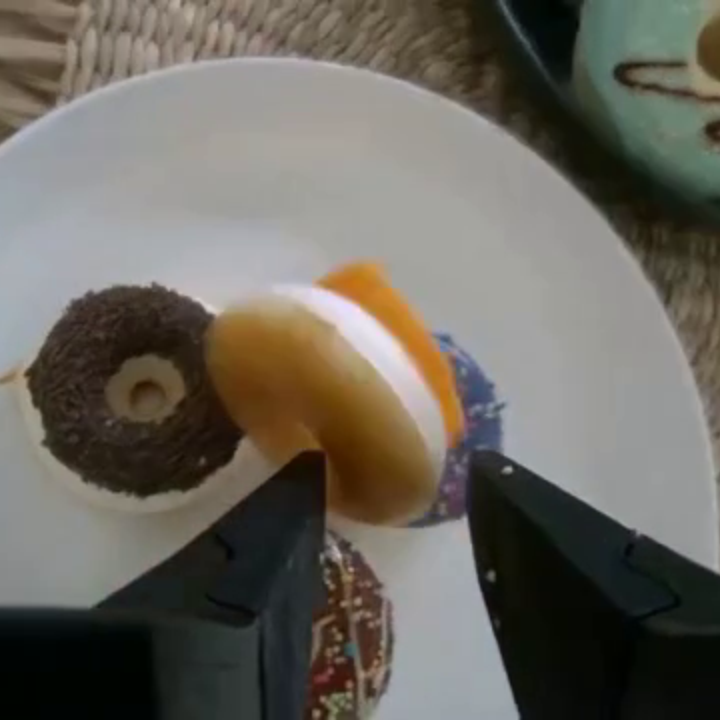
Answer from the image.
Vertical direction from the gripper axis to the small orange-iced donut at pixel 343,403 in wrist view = up
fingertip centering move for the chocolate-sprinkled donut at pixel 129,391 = left by 4.9 centimetres, then up by 0.5 centimetres
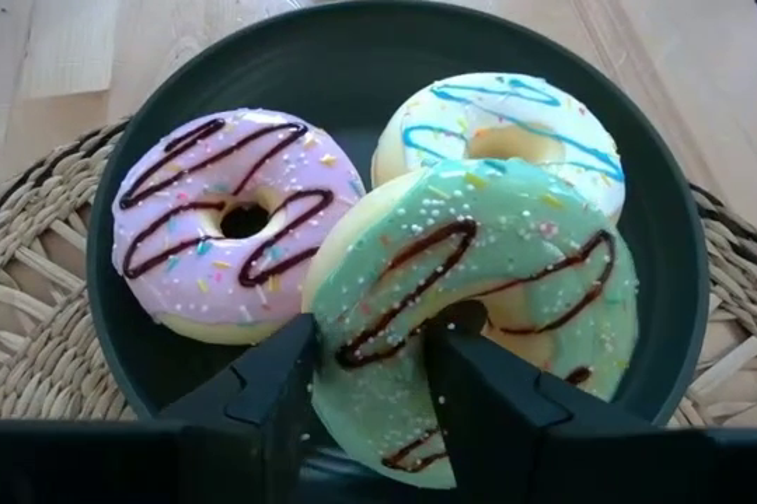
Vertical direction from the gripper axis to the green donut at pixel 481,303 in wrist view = up
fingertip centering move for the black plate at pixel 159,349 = left by 6.3 centimetres, then down by 1.9 centimetres
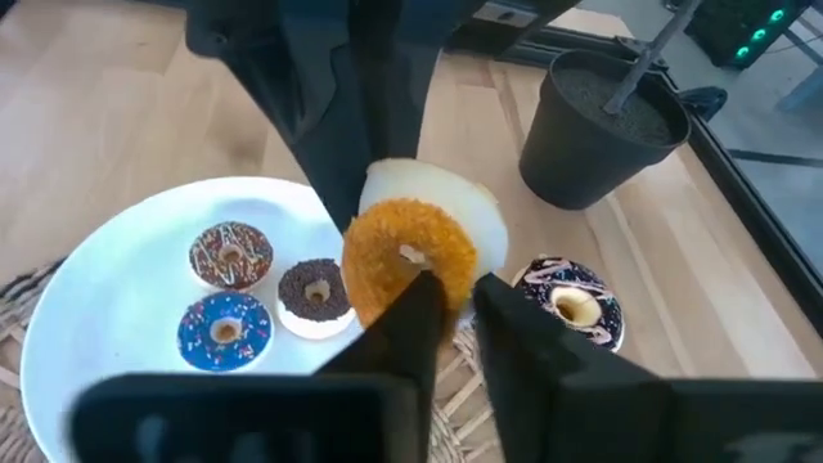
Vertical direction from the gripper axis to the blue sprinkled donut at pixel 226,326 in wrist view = down
